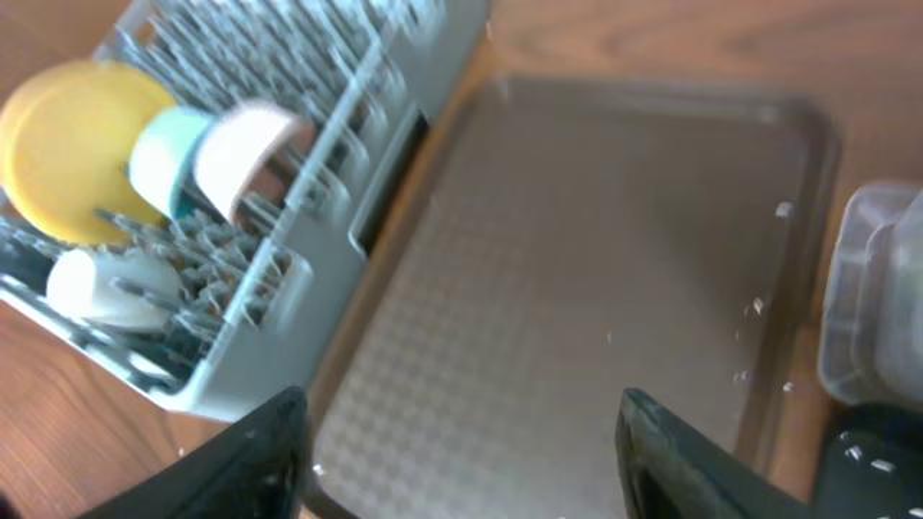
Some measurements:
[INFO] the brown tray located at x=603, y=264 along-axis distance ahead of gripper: 23.6 centimetres
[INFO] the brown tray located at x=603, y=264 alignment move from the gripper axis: Right by 10.5 centimetres, down by 7.4 centimetres
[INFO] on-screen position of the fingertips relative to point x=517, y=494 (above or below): Above
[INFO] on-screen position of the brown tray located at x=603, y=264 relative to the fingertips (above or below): Above
